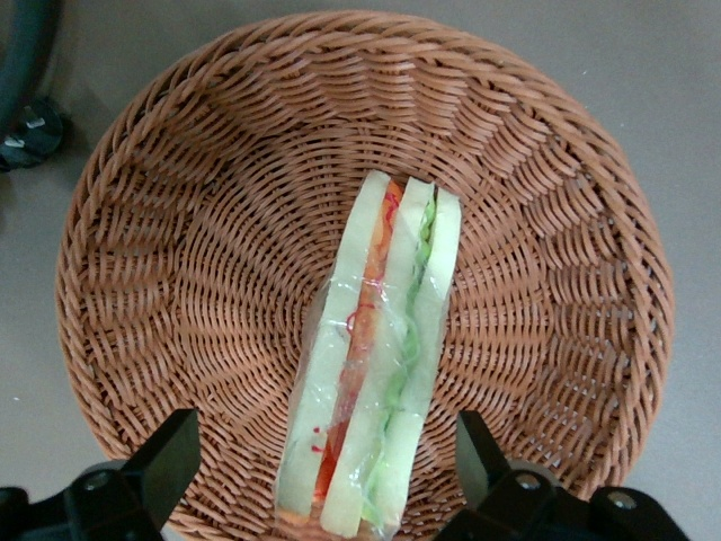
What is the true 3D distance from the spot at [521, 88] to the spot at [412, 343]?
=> That's roughly 4.4 in.
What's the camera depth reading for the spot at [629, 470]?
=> I'd estimate 7.9 in.
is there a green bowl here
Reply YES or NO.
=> NO
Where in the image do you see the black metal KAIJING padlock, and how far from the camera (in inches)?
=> I can't spot any black metal KAIJING padlock.
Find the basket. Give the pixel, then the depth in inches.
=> [170, 225], 9.5 in
